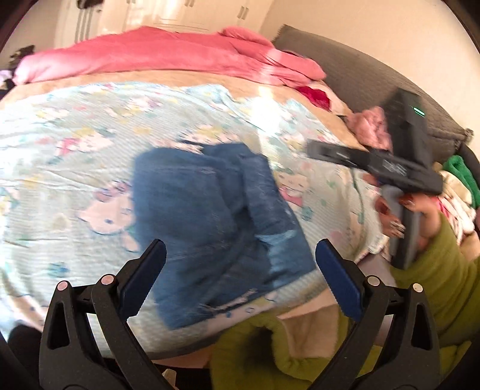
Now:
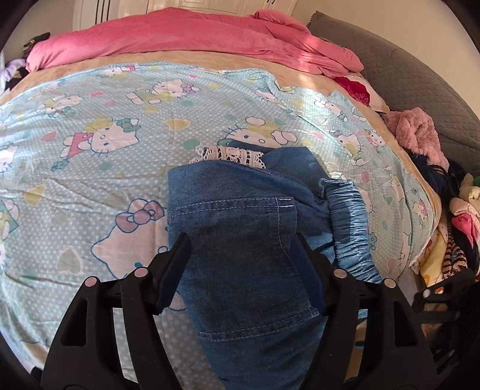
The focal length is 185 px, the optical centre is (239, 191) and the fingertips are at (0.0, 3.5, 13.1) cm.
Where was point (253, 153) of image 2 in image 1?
[195, 147]
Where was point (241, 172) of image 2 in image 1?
[179, 155]
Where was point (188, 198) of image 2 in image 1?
[144, 173]
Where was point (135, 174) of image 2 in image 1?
[111, 165]
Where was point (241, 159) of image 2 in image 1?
[184, 149]
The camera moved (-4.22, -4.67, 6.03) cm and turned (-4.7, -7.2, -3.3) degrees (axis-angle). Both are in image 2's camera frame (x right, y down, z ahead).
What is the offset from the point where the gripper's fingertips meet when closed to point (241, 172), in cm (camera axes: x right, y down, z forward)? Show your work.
In image 1: (179, 155)
Lens distortion: too large to triangulate
Depth ≈ 14.7 cm
Right of the camera = (x - centre x) · depth / focal length = (241 - 239) · 14.7 / 185 = 0.2 cm
Down from the camera = (y - centre y) · depth / focal length = (172 - 191) · 14.7 / 185 = -1.5 cm
From the fingertips = (right, down, depth) - fingertips = (0.2, -1.5, 14.7) - (0.0, 3.5, 13.1) = (0.2, -5.0, 1.6) cm
If I closed now, would that point be between the fingertips? no
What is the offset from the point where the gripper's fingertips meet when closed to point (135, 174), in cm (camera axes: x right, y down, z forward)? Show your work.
In image 1: (111, 165)
Lens distortion: too large to triangulate
Depth ≈ 17.2 cm
Right of the camera ≈ -11.0 cm
Down from the camera ≈ -1.8 cm
From the fingertips = (right, down, depth) - fingertips = (-11.0, -1.8, 17.2) - (0.0, 3.5, 13.1) = (-11.0, -5.3, 4.1) cm
If I closed now, would that point be between the fingertips? no
